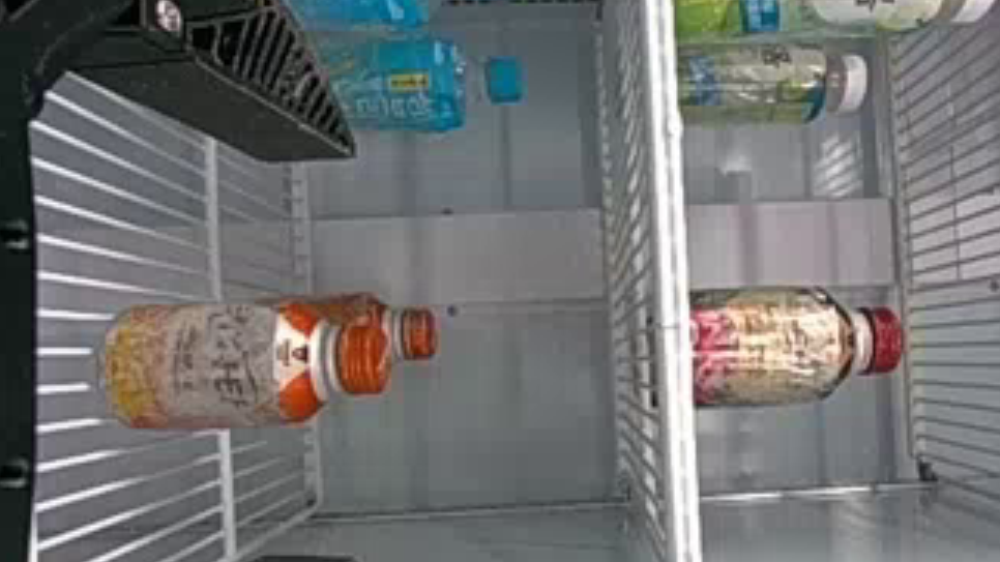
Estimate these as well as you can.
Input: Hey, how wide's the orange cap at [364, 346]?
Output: 2.5 centimeters
